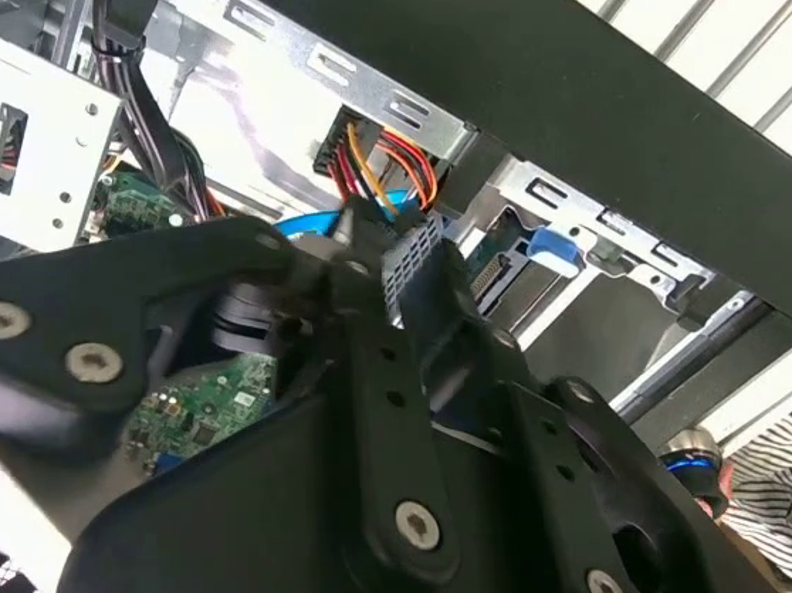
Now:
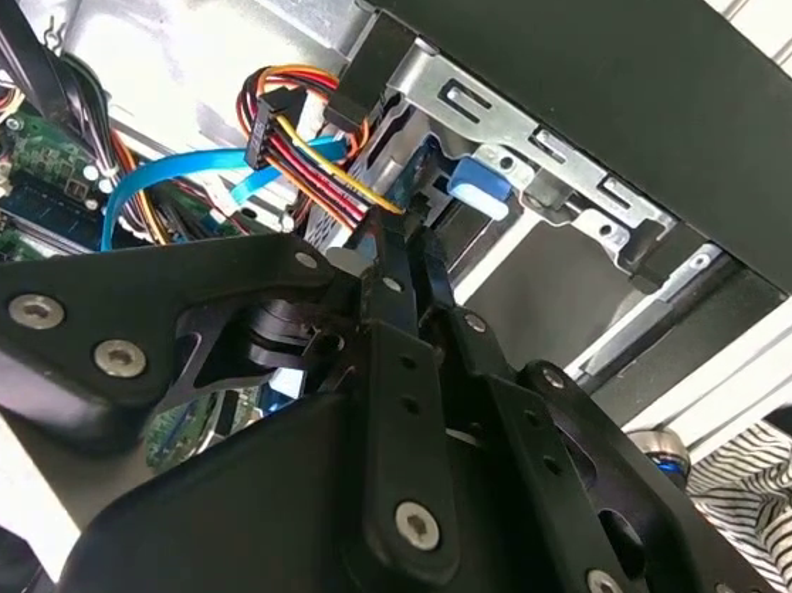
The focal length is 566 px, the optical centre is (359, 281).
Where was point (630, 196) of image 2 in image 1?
[678, 257]
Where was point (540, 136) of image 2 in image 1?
[605, 216]
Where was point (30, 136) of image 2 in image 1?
[121, 190]
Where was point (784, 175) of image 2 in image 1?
out of view
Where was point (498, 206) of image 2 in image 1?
[567, 265]
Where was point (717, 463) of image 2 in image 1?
[750, 457]
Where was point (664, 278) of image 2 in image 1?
[706, 318]
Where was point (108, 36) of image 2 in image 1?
[189, 99]
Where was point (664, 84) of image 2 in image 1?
[707, 177]
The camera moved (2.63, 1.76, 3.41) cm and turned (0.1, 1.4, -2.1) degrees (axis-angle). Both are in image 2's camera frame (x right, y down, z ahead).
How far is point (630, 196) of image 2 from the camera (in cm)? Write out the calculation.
In image 1: (678, 257)
Lens distortion: small
Without the rotation = (678, 257) rotated by (-0.1, -1.4, 2.1) degrees = (661, 270)
Disparity in y = 270 − 196 = 74 px
Pixels from centre = 270 − 281 = -11 px
Depth = (focal length × move down − pixels from centre × move ahead) / disparity = (566 × 1.76 − (-11) × 3.41) / 74 = (996.16 − (-37.51)) / 74 = 1033.67 / 74 = 14.0 cm
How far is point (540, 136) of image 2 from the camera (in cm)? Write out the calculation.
In image 1: (605, 216)
Lens distortion: small
Without the rotation = (605, 216) rotated by (-0.1, -1.4, 2.1) degrees = (591, 226)
Disparity in y = 226 − 136 = 90 px
Pixels from centre = 226 − 281 = -55 px
Depth = (focal length × move down − pixels from centre × move ahead) / disparity = (566 × 1.76 − (-55) × 3.41) / 90 = (996.16 − (-187.55)) / 90 = 1183.71 / 90 = 13.2 cm
